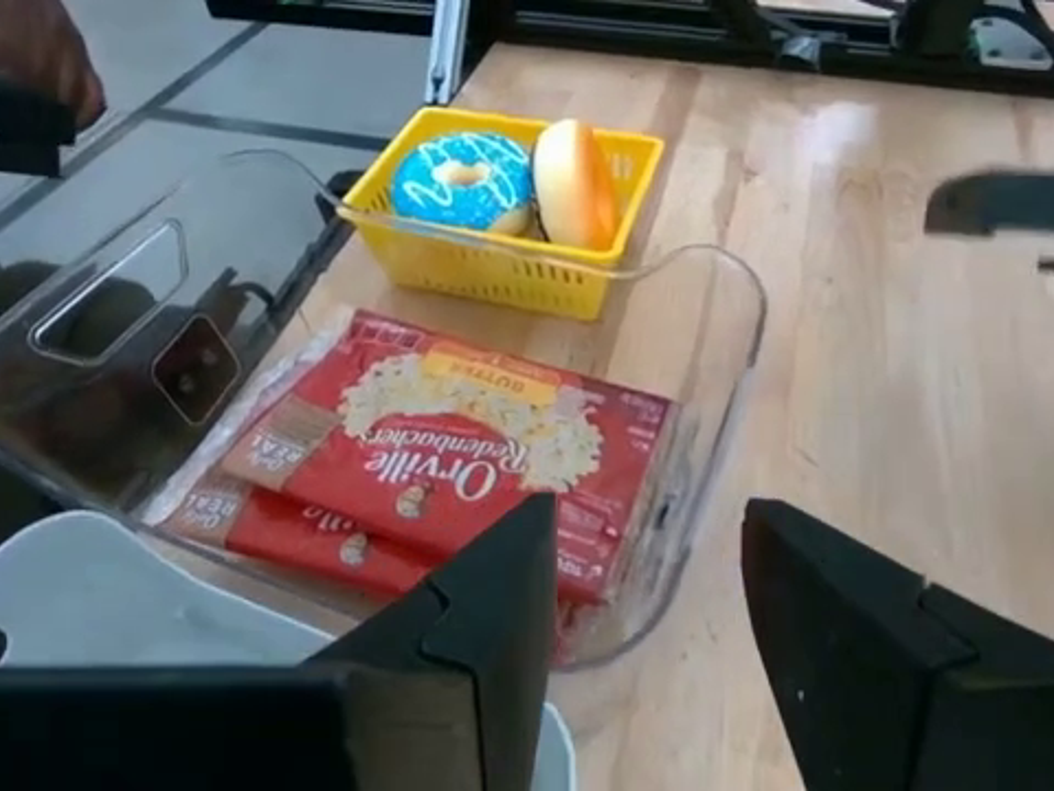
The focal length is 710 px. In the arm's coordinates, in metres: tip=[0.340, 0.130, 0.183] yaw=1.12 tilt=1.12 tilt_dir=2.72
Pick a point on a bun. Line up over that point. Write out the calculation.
Bun: pixel (578, 201)
Spot straight below the gripper: below the image
Error right in the image ≈ -0.018 m
Error up in the image ≈ 0.257 m
Image right, in the arm's axes = (cos(yaw), sin(yaw)) = (cos(1.12), sin(1.12)) = (0.436, 0.900)
Image up, in the arm's axes = (-sin(yaw), cos(yaw)) = (-0.900, 0.436)
Move = error right × image right + error up × image up = -0.018 × (0.436, 0.900) + 0.257 × (-0.900, 0.436) = (-0.239, 0.096) m
Target = tip + move = (0.340, 0.130) + (-0.239, 0.096) = (0.101, 0.226) m
Length of the move = √((-0.239)² + 0.096²) = 0.258 m
Lined up already (within 0.02 m)? 0.258 ≥ 0.02, so no
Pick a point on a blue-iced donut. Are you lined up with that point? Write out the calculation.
Blue-iced donut: pixel (460, 185)
Spot straight below the gripper: below the image
Error right in the image ≈ -0.081 m
Error up in the image ≈ 0.277 m
Image right, in the arm's axes = (cos(yaw), sin(yaw)) = (cos(1.12), sin(1.12)) = (0.436, 0.900)
Image up, in the arm's axes = (-sin(yaw), cos(yaw)) = (-0.900, 0.436)
Move = error right × image right + error up × image up = -0.081 × (0.436, 0.900) + 0.277 × (-0.900, 0.436) = (-0.285, 0.048) m
Target = tip + move = (0.340, 0.130) + (-0.285, 0.048) = (0.055, 0.178) m
Length of the move = √((-0.285)² + 0.048²) = 0.289 m
Lined up (within 0.02 m)? 0.289 ≥ 0.02, so no
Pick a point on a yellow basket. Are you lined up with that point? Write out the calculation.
Yellow basket: pixel (495, 266)
Spot straight below the gripper: below the image
Error right in the image ≈ -0.062 m
Error up in the image ≈ 0.239 m
Image right, in the arm's axes = (cos(yaw), sin(yaw)) = (cos(1.12), sin(1.12)) = (0.436, 0.900)
Image up, in the arm's axes = (-sin(yaw), cos(yaw)) = (-0.900, 0.436)
Move = error right × image right + error up × image up = -0.062 × (0.436, 0.900) + 0.239 × (-0.900, 0.436) = (-0.242, 0.048) m
Target = tip + move = (0.340, 0.130) + (-0.242, 0.048) = (0.098, 0.178) m
Length of the move = √((-0.242)² + 0.048²) = 0.247 m
Lined up (within 0.02 m)? 0.247 ≥ 0.02, so no
